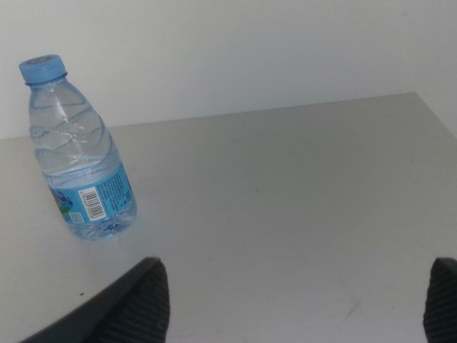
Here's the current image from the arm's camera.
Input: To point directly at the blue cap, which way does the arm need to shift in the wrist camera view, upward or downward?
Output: up
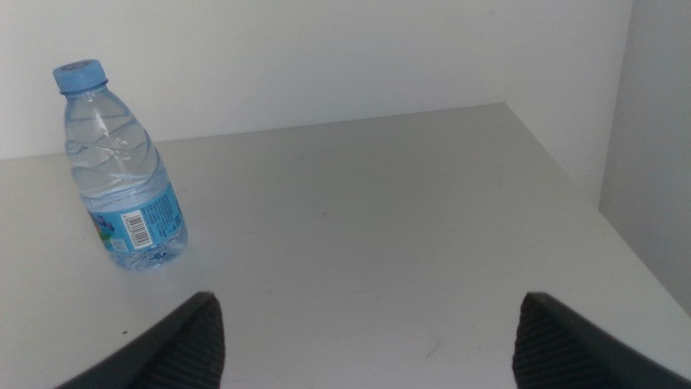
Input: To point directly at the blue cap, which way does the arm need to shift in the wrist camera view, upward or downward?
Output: up
